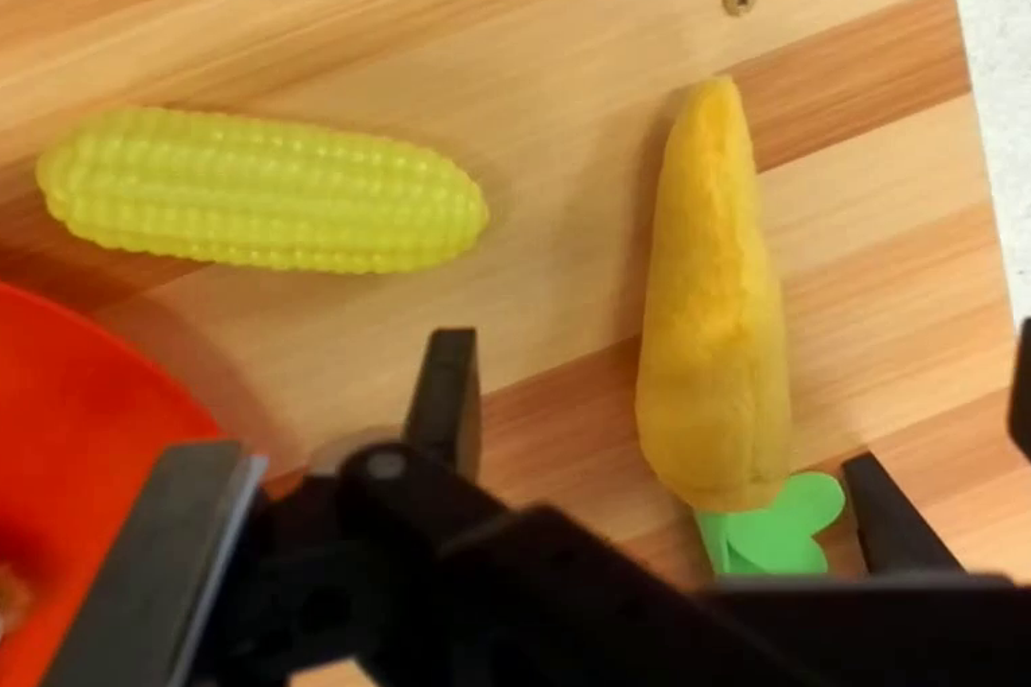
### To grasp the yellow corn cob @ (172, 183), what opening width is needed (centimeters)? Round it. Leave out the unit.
3

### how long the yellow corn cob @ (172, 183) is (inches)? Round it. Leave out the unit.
4

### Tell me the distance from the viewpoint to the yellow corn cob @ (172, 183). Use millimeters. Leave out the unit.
198

